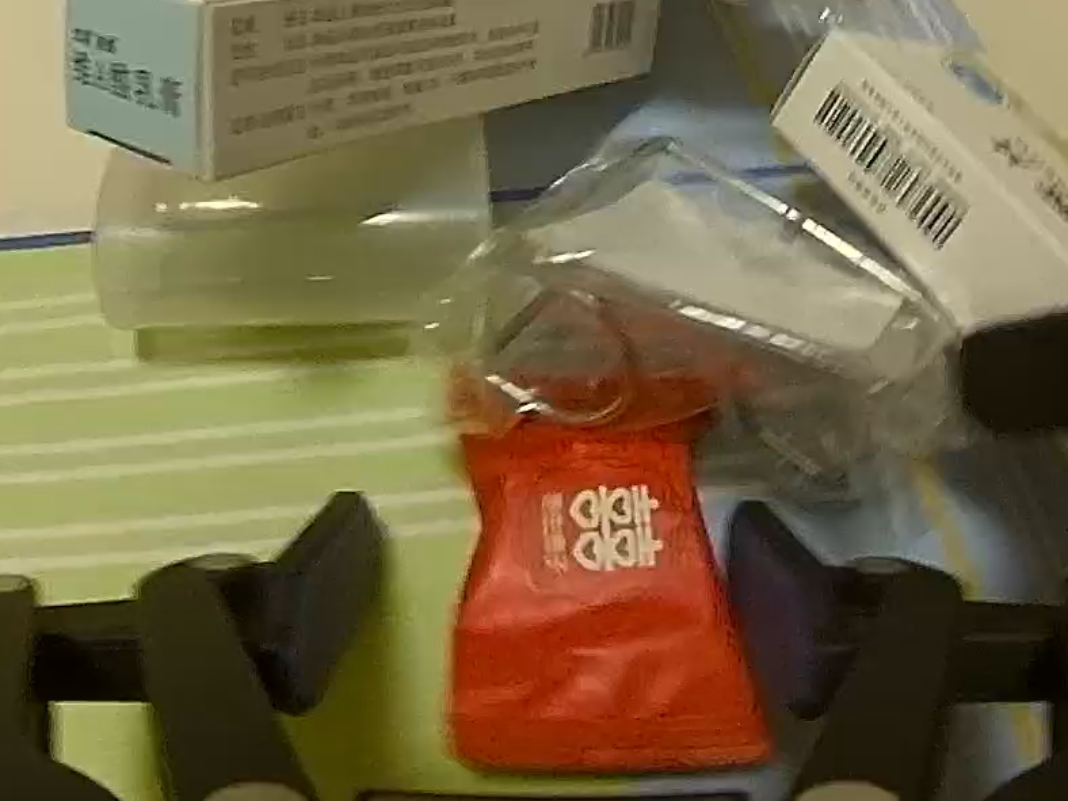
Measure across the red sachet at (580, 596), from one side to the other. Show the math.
Physical span ≈ 3.8 cm
Edges: (462, 600), (723, 593)
Span in the image = √((723 - 462)² + (600 - 593)²) = 261 px
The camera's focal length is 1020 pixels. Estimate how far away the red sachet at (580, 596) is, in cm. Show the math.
Depth = focal length × physical span / span in the image = 1020 × 3.8 / 261 = 14.9 cm
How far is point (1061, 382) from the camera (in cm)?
13.5
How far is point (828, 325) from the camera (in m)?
0.15
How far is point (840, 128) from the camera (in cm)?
18.6
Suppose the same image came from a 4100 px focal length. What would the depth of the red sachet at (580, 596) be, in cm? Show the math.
Depth = focal length × physical span / span in the image = 4100 × 3.8 / 261 = 59.7 cm
